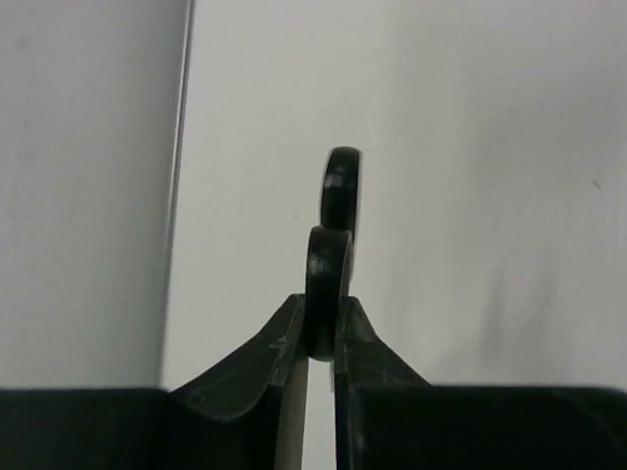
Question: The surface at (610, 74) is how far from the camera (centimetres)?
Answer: 23.6 cm.

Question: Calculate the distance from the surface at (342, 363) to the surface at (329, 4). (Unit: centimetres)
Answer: Roughly 35.4 cm in a straight line.

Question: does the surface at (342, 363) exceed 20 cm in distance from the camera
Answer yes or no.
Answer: No

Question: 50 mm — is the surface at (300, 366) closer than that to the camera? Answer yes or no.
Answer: No

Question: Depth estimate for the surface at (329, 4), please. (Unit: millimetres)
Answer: Maybe 383 mm.

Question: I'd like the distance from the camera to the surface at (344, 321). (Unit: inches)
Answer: Estimated at 4.6 in.

